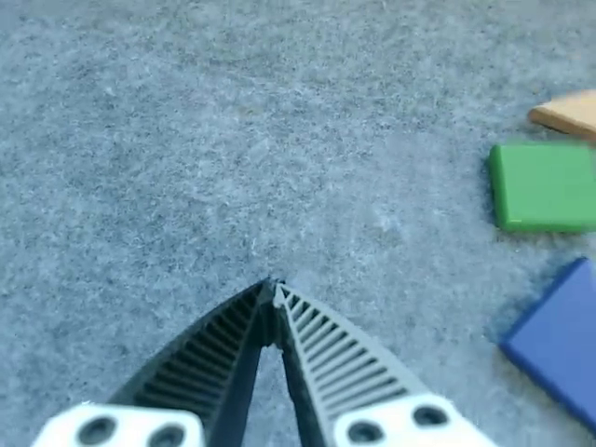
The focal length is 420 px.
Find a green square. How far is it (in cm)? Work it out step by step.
Location: (545, 185)
Edge pixels: (541, 142), (541, 231)
Size in the image = 231 - 142 = 89 px
Actual size ≈ 3.5 cm
Distance from the camera = focal length × actual size / size in the image = 420 × 3.5 / 89 = 16.5 cm
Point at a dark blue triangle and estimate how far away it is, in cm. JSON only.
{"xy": [560, 337], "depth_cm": 13.7}
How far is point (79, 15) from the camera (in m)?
0.214
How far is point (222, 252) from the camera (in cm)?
16.5
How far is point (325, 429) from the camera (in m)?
0.073
